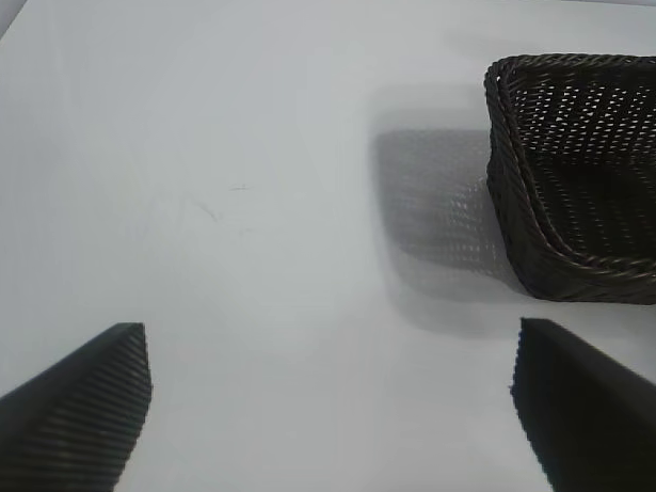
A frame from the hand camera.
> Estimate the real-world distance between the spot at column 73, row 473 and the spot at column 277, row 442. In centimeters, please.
about 26 centimeters
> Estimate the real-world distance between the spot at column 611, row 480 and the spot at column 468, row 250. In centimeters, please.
about 34 centimeters
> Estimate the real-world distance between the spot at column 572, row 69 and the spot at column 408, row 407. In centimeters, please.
about 28 centimeters
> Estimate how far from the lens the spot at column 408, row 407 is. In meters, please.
about 0.36 meters
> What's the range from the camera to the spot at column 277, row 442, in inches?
about 13 inches
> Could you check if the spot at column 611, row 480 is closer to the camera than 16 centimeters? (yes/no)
yes
